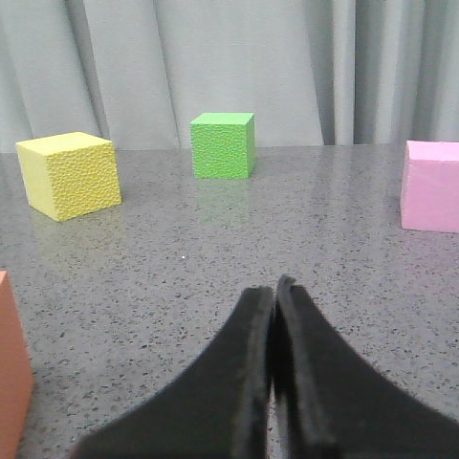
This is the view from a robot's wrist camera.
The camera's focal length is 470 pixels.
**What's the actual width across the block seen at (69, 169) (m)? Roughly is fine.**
0.08 m or so.

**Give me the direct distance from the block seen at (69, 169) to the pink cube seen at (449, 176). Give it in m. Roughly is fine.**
I'd say 0.31 m.

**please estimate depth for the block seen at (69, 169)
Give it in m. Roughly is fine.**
Roughly 0.40 m.

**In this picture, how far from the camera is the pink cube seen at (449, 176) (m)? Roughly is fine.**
Somewhere near 0.36 m.

